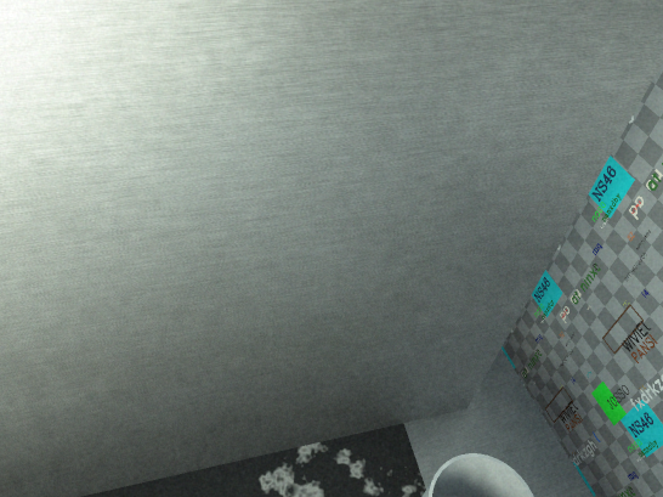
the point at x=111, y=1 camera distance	20 cm
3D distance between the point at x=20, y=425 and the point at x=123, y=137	28 cm
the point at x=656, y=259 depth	47 cm
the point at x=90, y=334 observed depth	34 cm
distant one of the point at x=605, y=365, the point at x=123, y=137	the point at x=605, y=365
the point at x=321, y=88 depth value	25 cm
